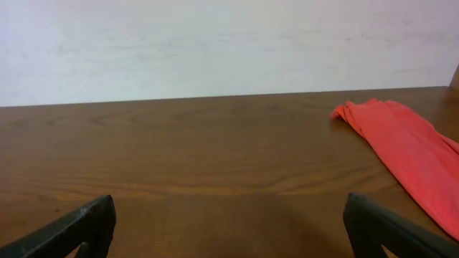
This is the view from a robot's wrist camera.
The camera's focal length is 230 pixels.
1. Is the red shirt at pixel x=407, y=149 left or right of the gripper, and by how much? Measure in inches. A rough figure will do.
right by 11 in
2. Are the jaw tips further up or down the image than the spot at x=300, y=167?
down
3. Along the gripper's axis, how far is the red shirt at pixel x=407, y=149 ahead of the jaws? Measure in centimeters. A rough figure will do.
roughly 25 cm
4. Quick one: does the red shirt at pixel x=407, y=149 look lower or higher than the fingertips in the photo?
higher
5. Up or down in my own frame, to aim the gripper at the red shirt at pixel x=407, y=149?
down
